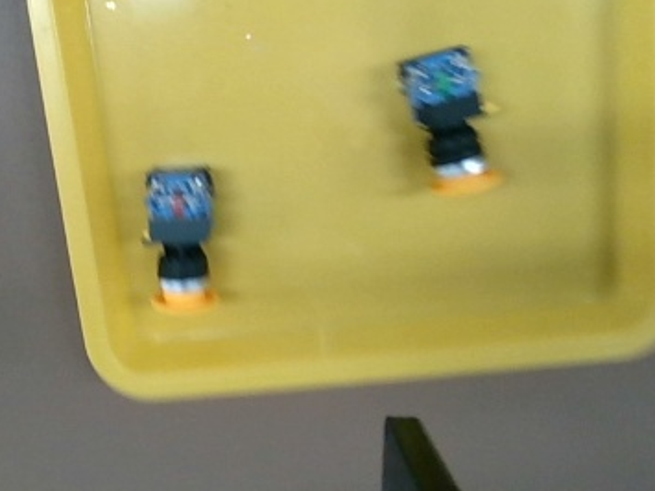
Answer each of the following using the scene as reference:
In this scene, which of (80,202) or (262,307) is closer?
(80,202)

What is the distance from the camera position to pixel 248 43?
386 mm

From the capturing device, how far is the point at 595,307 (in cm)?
44.3

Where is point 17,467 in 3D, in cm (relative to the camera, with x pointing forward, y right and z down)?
(44.9, -19.8, 14.3)

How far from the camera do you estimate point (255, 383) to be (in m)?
0.419

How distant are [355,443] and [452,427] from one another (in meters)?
0.060

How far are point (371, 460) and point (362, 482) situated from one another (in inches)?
0.64

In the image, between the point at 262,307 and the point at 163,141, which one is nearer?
the point at 163,141

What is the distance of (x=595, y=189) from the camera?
0.426 m

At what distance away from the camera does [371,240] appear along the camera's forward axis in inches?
16.72

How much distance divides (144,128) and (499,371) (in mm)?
254

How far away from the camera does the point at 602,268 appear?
44.0 cm

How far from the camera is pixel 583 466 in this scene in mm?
473

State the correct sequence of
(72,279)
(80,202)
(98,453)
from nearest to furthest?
(80,202) < (72,279) < (98,453)

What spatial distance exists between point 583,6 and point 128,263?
0.962ft

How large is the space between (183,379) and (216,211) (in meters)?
0.099

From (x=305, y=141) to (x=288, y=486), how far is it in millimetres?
218

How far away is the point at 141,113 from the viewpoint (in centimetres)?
39.3

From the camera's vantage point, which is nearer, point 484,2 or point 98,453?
point 484,2

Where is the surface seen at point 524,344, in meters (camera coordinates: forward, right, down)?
(0.425, 0.109, 0.054)

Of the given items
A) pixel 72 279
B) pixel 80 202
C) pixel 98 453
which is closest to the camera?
pixel 80 202

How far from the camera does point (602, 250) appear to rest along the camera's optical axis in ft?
1.433

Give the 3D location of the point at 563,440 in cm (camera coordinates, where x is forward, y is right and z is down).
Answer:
(46.7, 14.0, 11.6)
